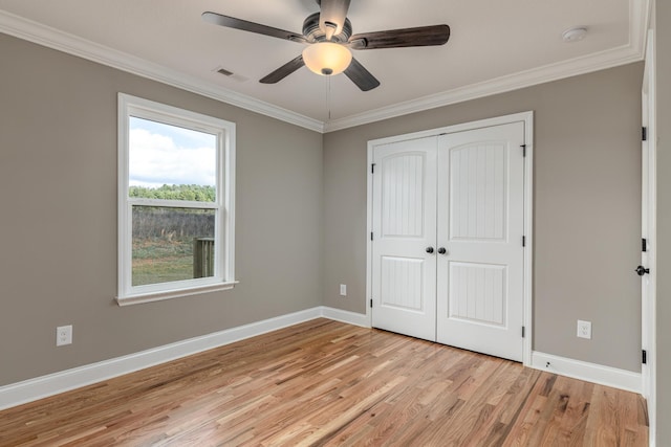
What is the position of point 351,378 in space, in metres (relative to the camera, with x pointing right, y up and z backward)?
(0.12, -1.19, -2.73)

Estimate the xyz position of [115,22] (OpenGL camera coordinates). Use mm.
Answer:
(-1418, 1300, -2293)

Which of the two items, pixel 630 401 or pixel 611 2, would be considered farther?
pixel 630 401

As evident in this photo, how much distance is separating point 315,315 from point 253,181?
1.84m

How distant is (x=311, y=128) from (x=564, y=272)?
3.06 metres

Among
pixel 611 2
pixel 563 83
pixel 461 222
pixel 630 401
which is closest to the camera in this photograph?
pixel 611 2

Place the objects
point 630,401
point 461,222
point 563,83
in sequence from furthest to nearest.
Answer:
point 461,222 → point 563,83 → point 630,401

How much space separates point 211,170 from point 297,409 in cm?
233

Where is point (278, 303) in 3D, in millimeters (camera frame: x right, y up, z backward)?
(-645, -899, -4008)

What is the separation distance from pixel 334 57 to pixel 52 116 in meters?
2.02

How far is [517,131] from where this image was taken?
3.07 metres

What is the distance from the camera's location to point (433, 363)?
3025 mm

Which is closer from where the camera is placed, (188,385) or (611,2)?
(611,2)

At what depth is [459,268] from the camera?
341 centimetres

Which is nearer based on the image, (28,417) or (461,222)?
(28,417)

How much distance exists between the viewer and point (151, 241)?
3.04 metres

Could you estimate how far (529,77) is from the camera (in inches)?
117

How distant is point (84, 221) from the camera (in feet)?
8.53

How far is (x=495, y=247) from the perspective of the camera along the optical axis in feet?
10.5

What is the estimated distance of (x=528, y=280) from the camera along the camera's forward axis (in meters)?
3.00

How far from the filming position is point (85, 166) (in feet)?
8.55

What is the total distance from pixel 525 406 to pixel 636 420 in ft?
1.98

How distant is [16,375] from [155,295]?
0.95 meters
